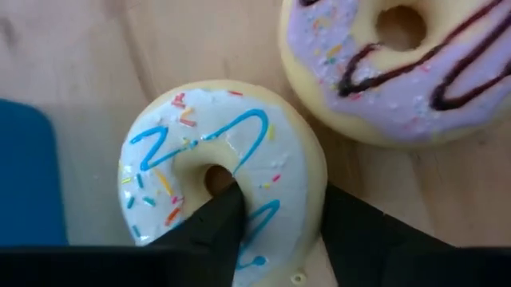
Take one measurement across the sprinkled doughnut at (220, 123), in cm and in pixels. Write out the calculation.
True span ≈ 7.1 cm
Edges: (127, 136), (320, 215)
Apparent span = √((320 − 127)² + (215 − 136)²) = 209 px
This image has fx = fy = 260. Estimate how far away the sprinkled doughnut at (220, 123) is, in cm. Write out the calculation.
Depth = focal length × true span / apparent span = 260 × 7.1 / 209 = 8.8 cm
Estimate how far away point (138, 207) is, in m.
0.094
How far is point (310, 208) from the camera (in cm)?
8.0
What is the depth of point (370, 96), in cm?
7.3
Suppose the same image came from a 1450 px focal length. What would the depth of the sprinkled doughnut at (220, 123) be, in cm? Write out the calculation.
Depth = focal length × true span / apparent span = 1450 × 7.1 / 209 = 49.3 cm
